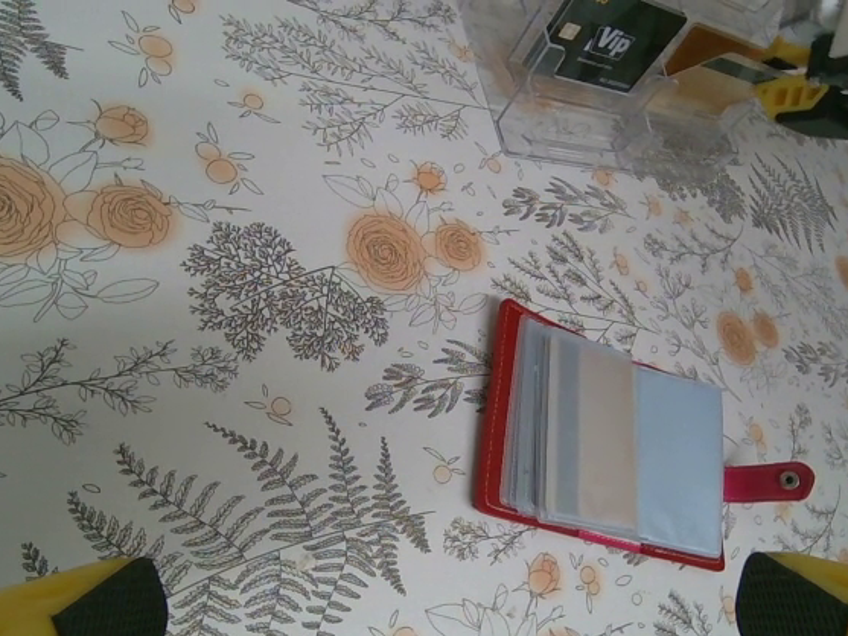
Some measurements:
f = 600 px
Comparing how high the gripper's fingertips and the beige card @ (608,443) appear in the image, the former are lower.
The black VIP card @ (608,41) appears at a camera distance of 33.3 cm.
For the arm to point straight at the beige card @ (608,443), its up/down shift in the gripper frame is 8.9 cm down.
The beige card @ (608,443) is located 21.4 cm from the end effector's fingertips.
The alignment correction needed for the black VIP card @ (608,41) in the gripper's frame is 9.4 cm right and 9.2 cm up.
